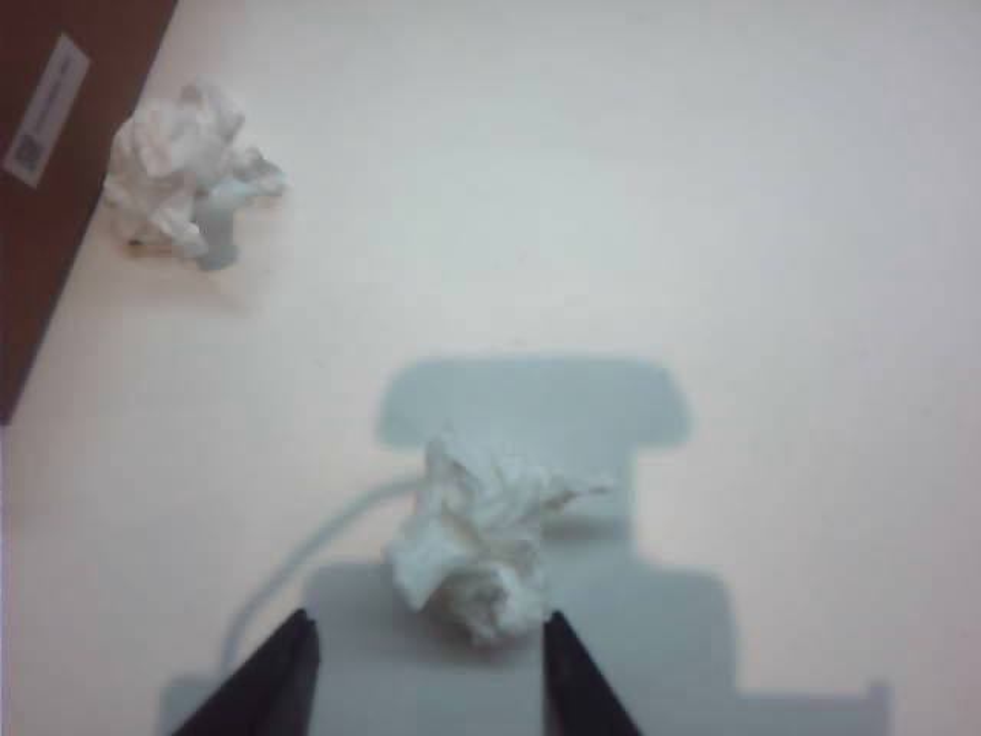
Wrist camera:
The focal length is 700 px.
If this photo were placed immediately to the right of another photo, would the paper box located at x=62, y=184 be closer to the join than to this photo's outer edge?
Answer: yes
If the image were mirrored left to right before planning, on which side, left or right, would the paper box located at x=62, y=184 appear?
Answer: right
